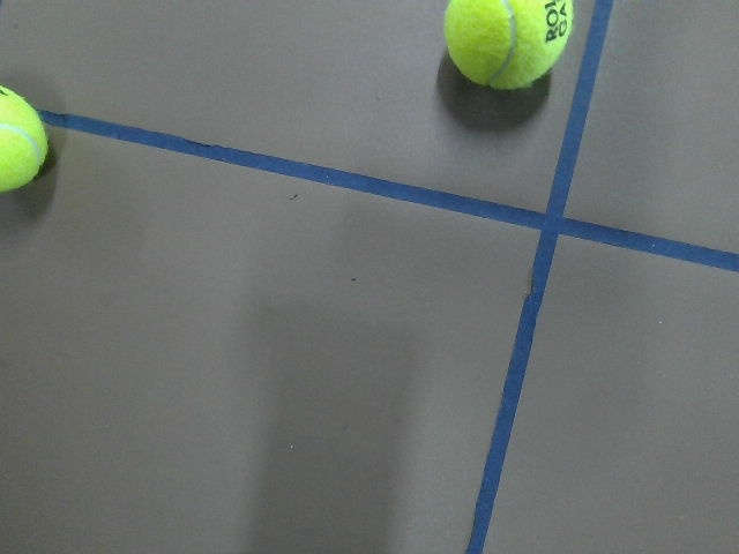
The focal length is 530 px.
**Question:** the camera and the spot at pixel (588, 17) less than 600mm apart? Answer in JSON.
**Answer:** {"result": true}

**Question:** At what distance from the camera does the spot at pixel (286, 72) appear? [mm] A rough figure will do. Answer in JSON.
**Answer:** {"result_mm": 345}

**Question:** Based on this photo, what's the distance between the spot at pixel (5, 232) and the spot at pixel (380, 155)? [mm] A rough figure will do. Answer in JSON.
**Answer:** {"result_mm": 264}

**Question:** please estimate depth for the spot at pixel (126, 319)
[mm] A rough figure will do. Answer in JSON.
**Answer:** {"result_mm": 354}

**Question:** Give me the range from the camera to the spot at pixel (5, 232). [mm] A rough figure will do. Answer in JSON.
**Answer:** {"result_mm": 367}

